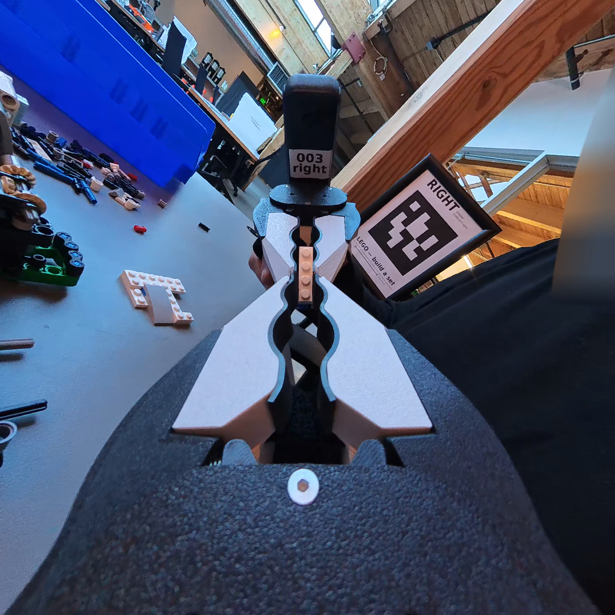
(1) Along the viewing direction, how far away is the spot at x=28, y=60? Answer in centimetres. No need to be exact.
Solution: The spot at x=28, y=60 has a depth from the camera of 27 centimetres.
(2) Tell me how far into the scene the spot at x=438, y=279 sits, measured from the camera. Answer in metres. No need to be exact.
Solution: The spot at x=438, y=279 has a depth from the camera of 2.75 metres.
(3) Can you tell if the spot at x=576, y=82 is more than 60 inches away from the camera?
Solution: Yes
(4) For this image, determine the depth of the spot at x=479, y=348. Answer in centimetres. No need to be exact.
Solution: The range from the camera to the spot at x=479, y=348 is 26 centimetres.
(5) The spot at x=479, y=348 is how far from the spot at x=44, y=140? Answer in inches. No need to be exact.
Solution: A straight line from the spot at x=44, y=140 to the spot at x=479, y=348 would be 18 inches long.
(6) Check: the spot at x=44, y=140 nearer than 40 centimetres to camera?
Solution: Yes
